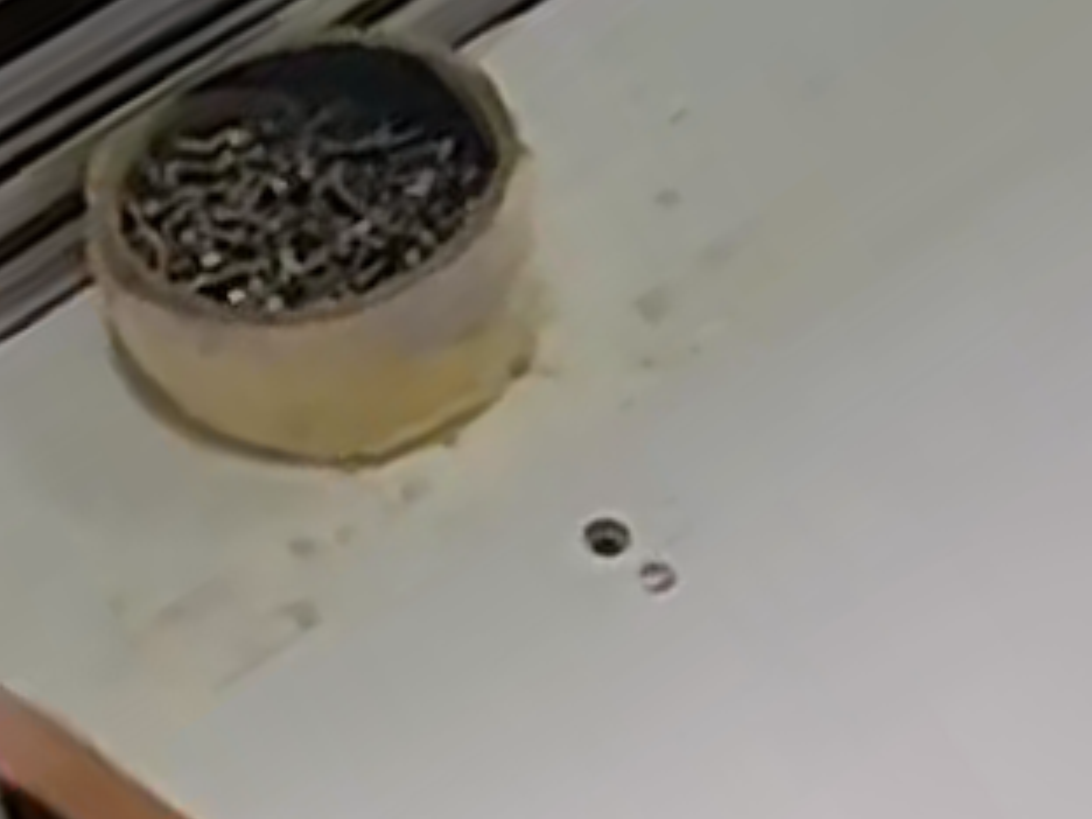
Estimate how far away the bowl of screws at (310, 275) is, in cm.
47.9
